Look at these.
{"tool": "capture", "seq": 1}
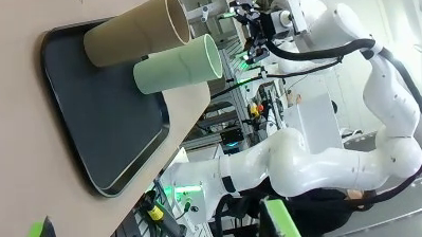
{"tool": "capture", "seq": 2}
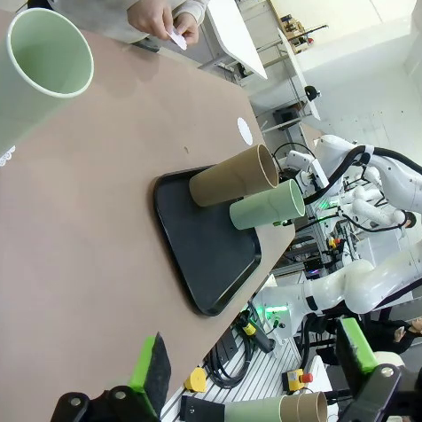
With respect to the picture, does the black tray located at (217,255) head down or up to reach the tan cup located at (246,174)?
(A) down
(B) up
(B)
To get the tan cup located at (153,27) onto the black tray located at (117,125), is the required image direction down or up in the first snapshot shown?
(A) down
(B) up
(A)
